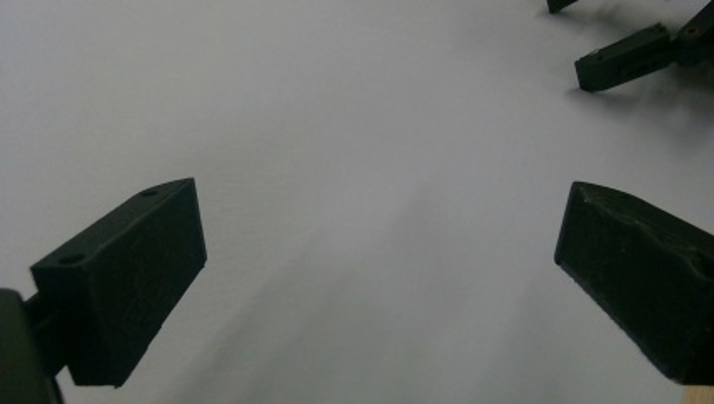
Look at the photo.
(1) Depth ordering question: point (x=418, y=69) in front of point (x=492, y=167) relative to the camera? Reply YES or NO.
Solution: NO
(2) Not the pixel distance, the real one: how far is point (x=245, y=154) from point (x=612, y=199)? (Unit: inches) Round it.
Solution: Around 6 inches.
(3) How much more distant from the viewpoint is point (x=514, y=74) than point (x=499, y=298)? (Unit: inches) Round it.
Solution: Close to 3 inches.
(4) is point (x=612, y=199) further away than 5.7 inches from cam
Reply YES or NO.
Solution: NO
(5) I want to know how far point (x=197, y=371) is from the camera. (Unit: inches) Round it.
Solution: That's 5 inches.
